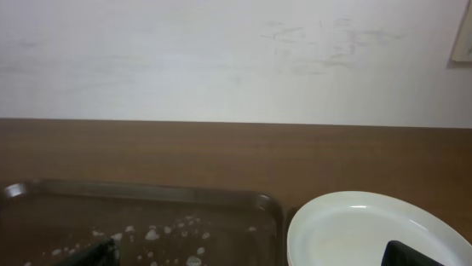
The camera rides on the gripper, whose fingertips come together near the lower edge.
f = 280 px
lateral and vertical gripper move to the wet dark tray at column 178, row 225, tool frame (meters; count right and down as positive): -0.090, 0.156
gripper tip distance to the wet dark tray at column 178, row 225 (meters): 0.273
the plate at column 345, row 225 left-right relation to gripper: right
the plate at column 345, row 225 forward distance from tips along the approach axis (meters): 0.192
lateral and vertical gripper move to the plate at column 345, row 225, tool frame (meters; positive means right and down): 0.114, 0.145
